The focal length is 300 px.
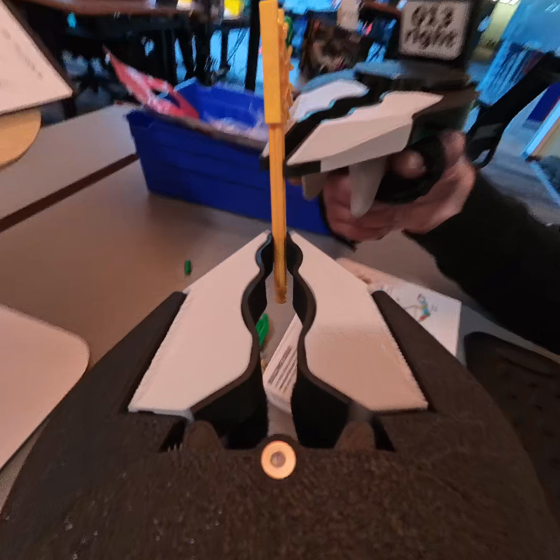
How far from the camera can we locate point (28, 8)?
5.462ft

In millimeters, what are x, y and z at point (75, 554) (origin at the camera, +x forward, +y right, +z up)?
(44, -28, -37)

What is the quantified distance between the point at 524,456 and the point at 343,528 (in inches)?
1.46

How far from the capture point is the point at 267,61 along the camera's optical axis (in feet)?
0.338

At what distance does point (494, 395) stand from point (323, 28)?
5.867 ft

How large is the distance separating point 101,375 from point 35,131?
0.579ft

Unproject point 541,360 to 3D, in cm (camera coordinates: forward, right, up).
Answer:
(29.8, 25.8, -7.8)

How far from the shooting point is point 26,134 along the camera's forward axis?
0.167 metres

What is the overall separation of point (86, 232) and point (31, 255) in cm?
5.6

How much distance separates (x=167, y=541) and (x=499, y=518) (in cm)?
5.0

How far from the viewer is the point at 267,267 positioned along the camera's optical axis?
126 mm

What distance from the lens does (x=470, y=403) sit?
6.4 cm

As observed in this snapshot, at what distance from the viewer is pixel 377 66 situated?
191mm

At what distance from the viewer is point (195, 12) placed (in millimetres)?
2342

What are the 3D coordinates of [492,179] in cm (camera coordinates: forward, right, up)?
(271.1, 196.6, 93.8)

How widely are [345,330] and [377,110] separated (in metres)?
0.112

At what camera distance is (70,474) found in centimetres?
5.5

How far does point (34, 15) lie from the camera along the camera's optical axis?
5.527 feet
